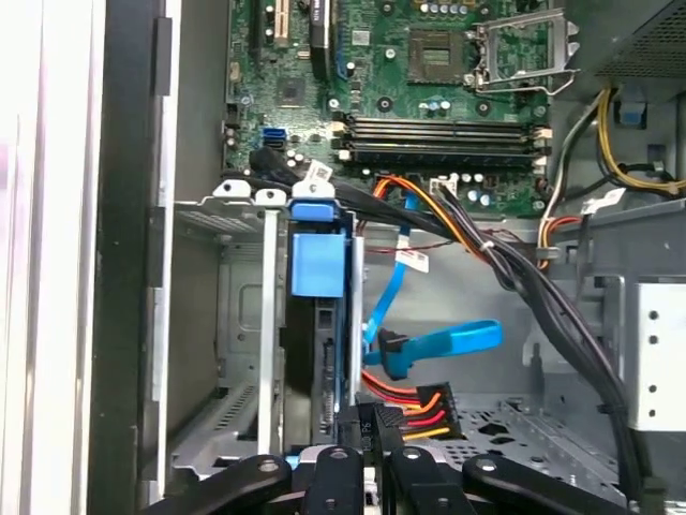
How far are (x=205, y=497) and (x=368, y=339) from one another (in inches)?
6.66

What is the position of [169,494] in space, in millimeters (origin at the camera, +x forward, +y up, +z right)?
(164, -90, -67)

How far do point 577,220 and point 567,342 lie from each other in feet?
0.328

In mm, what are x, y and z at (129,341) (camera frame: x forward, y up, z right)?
(160, -30, -80)

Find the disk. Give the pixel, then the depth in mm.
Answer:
(318, 268), 177 mm

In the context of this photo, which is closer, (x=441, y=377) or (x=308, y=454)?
(x=308, y=454)

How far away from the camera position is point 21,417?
331mm

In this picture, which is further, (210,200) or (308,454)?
(210,200)

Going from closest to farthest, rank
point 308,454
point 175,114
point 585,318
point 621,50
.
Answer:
1. point 308,454
2. point 175,114
3. point 621,50
4. point 585,318

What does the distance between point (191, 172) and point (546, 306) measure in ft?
0.671

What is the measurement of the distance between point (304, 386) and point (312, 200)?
79 mm

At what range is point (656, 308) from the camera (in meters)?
0.173

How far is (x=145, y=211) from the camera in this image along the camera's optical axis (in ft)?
0.530

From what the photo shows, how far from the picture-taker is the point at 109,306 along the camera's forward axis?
16.0 cm

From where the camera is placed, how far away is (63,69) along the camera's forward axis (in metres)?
0.340

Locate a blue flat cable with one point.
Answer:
(440, 343)

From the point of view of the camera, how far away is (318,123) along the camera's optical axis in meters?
0.320

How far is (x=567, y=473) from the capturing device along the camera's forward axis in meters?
0.216

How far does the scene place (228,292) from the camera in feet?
1.087
